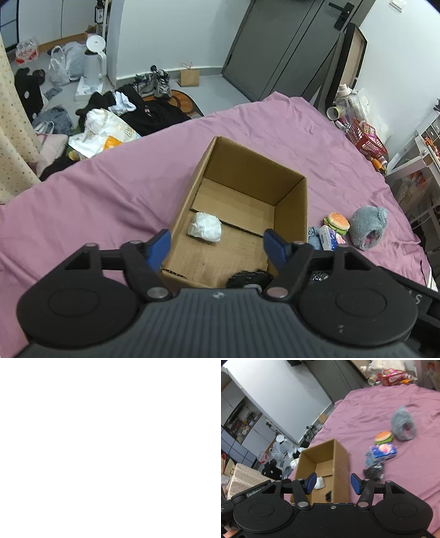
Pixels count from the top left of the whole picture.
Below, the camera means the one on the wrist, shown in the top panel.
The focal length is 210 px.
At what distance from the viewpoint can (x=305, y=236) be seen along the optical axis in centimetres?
23.3

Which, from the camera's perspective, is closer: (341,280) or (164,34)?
(341,280)

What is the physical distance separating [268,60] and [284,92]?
0.857 feet

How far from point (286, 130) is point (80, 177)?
0.481 m

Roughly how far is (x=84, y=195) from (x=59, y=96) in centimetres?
113.9

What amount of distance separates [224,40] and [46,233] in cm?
160.9

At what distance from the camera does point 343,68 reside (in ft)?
2.070

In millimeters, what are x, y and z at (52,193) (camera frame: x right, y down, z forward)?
(-252, 15, 237)

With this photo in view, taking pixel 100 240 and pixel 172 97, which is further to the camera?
pixel 172 97

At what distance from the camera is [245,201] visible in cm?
34.5

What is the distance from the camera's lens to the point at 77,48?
92.3cm

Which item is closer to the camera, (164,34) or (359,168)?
(359,168)

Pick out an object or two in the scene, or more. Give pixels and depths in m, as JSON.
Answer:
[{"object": "sheet", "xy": [110, 193], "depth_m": 0.271}]

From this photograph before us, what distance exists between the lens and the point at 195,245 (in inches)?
10.90

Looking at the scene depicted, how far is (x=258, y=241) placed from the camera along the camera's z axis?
1.020 ft

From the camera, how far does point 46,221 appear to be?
0.215 m

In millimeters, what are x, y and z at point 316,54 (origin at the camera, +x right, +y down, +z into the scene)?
(597, -786, 961)

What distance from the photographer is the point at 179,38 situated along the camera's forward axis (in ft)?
3.497
